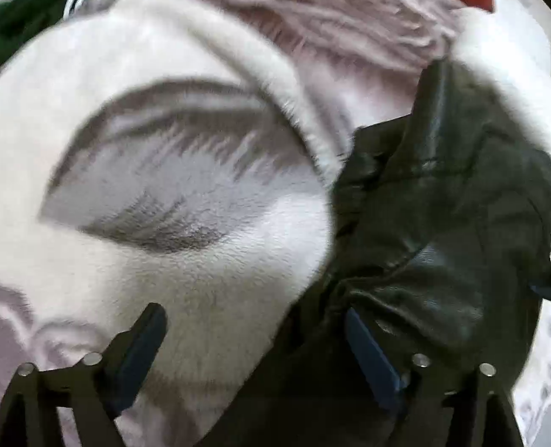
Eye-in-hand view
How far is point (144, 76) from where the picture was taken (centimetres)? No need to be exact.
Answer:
17 centimetres
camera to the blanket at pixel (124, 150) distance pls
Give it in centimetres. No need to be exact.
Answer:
15 centimetres
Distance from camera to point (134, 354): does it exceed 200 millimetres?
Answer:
no
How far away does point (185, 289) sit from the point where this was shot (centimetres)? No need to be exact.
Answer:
14 centimetres
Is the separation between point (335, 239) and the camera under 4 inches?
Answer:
no
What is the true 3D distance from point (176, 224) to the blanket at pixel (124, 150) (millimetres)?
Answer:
67 millimetres
